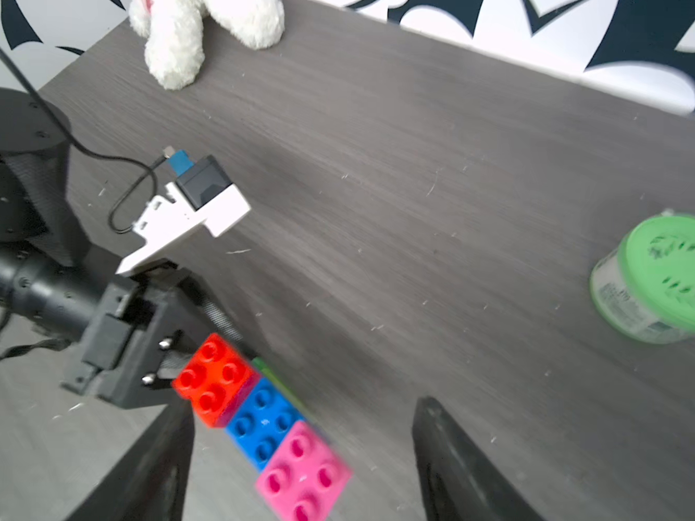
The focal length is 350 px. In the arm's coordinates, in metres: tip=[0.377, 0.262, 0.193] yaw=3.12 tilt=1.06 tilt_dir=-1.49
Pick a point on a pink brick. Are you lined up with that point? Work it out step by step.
Pink brick: at (302, 473)
Spot straight below the gripper: (363, 443)
Gap right in the picture ≈ -0.021 m
Gap up in the picture ≈ -0.014 m
Picture right, in the arm's axes = (cos(yaw), sin(yaw)) = (cos(3.12), sin(3.12)) = (-1.000, 0.022)
Picture up, in the arm's axes = (-sin(yaw), cos(yaw)) = (-0.022, -1.000)
Move = gap right × picture right + gap up × picture up = -0.021 × (-1.000, 0.022) + (-0.014) × (-0.022, -1.000) = (0.021, 0.014) m
Goal = tip + move = (0.377, 0.262) + (0.021, 0.014) = (0.398, 0.276) m
Distance to move = √(0.021² + 0.014²) = 0.025 m
Lined up (within 0.02 m)? 0.025 ≥ 0.02, so no
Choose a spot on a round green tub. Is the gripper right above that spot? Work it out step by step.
Round green tub: at (685, 272)
Spot straight below the gripper: (363, 443)
Gap right in the picture ≈ 0.203 m
Gap up in the picture ≈ 0.080 m
Picture right, in the arm's axes = (cos(yaw), sin(yaw)) = (cos(3.12), sin(3.12)) = (-1.000, 0.022)
Picture up, in the arm's axes = (-sin(yaw), cos(yaw)) = (-0.022, -1.000)
Move = gap right × picture right + gap up × picture up = 0.203 × (-1.000, 0.022) + 0.080 × (-0.022, -1.000) = (-0.205, -0.076) m
Goal = tip + move = (0.377, 0.262) + (-0.205, -0.076) = (0.172, 0.186) m
Distance to move = √((-0.205)² + (-0.076)²) = 0.219 m
Lined up (within 0.02 m)? 0.219 ≥ 0.02, so no
